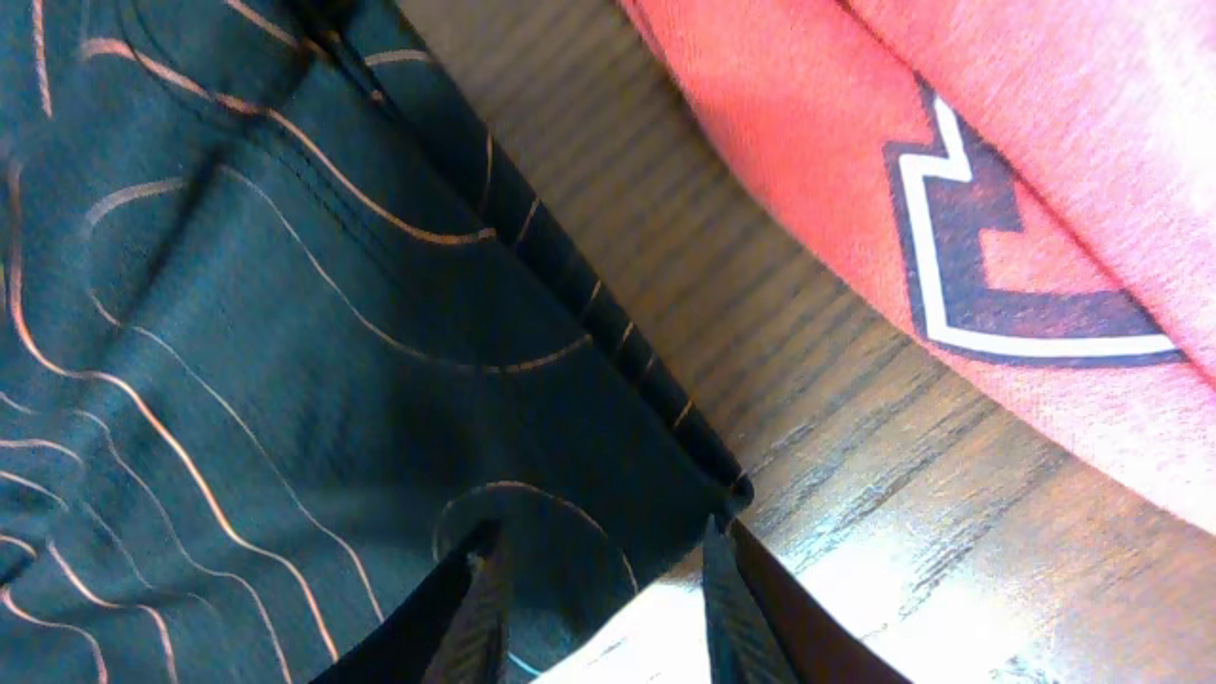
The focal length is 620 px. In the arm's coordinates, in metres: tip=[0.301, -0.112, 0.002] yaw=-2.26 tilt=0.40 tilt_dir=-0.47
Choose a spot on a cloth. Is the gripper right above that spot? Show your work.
Cloth: at (969, 141)
Going straight down, the gripper lands at: (608, 533)
Error right in the image: about 0.055 m
Error up in the image: about 0.066 m
Image right, in the arm's axes = (cos(yaw), sin(yaw)) = (cos(-2.26), sin(-2.26)) = (-0.636, -0.772)
Image up, in the arm's axes = (-sin(yaw), cos(yaw)) = (0.772, -0.636)
Move = error right * image right + error up * image up = 0.055 * (-0.636, -0.772) + 0.066 * (0.772, -0.636) = (0.016, -0.084) m
Goal = tip + move = (0.301, -0.112) + (0.016, -0.084) = (0.317, -0.196) m
Length of the move = sqrt(0.016^2 + (-0.084)^2) = 0.086 m
Lined up (within 0.02 m)? 0.086 >= 0.02, so no
